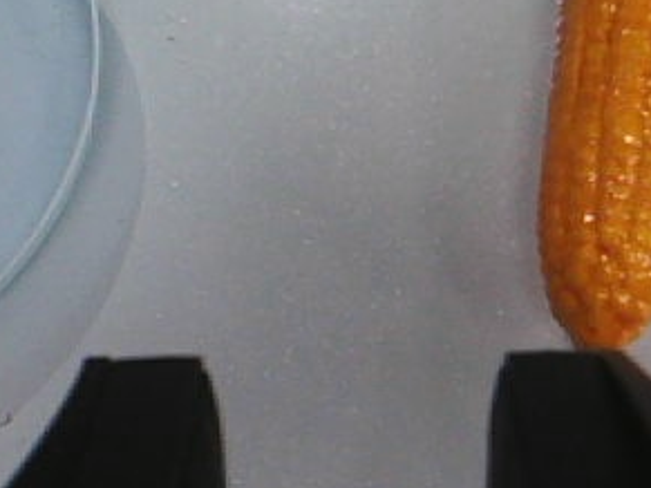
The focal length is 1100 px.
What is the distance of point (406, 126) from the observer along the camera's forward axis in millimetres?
311

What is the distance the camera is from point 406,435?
0.287 m

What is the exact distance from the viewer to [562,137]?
26.7 cm

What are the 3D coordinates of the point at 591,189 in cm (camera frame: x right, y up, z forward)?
(6.2, 1.3, 25.8)

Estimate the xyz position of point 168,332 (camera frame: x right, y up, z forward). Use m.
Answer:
(-0.043, -0.024, 0.304)

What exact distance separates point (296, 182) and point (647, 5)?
0.350 ft

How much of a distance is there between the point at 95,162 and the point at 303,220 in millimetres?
65

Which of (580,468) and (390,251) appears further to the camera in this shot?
(390,251)

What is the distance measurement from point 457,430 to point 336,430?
31 millimetres

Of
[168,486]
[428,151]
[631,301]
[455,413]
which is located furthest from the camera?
[428,151]

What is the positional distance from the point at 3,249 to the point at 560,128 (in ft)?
0.527

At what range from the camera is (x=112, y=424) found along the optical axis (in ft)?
0.337

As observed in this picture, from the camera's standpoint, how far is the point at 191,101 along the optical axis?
32.3 cm

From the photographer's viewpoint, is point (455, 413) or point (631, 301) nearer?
point (631, 301)

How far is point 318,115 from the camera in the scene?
31.6 centimetres

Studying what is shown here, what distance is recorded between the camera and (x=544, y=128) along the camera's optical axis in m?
0.304

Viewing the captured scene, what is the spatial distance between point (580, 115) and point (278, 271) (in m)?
0.093

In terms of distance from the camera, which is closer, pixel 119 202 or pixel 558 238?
pixel 558 238

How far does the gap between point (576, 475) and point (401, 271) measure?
0.202 meters

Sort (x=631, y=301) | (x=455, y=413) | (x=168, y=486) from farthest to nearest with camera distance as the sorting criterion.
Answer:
(x=455, y=413)
(x=631, y=301)
(x=168, y=486)

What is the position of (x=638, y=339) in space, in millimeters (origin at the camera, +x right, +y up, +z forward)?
(80, -24, 285)

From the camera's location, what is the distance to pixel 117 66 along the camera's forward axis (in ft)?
1.085

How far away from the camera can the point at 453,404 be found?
0.942 ft
